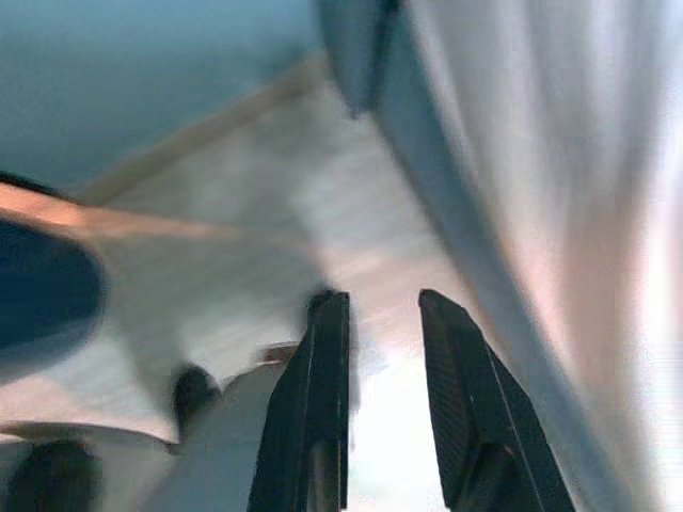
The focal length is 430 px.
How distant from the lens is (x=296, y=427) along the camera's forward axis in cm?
7.1

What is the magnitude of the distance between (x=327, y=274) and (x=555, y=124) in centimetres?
49.9

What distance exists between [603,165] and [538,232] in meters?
0.05

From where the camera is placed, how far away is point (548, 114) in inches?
7.50

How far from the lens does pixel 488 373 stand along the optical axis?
78 millimetres

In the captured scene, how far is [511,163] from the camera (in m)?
0.22

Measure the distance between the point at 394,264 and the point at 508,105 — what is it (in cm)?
45.5

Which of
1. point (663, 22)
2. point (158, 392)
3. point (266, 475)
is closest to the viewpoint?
point (266, 475)

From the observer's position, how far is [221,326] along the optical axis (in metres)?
0.67

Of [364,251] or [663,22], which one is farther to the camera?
[364,251]

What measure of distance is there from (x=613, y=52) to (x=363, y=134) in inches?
20.38

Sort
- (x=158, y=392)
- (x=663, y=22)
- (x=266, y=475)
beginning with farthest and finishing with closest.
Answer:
1. (x=158, y=392)
2. (x=663, y=22)
3. (x=266, y=475)

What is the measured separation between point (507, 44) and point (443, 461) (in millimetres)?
187

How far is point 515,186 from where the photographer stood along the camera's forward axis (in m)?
0.22

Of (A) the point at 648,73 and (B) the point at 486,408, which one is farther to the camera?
(A) the point at 648,73

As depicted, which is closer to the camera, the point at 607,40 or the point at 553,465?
the point at 553,465

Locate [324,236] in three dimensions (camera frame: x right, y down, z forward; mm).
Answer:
(-26, -21, 666)

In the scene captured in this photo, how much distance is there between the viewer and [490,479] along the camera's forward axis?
0.07 meters

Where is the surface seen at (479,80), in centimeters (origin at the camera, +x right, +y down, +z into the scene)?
(7.1, -8.7, 22.2)

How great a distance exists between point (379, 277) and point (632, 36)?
51.1 centimetres

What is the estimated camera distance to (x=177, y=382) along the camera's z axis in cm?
64.5

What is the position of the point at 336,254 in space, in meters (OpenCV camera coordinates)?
(-0.008, 0.007, 0.663)

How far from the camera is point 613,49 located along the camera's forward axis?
166mm
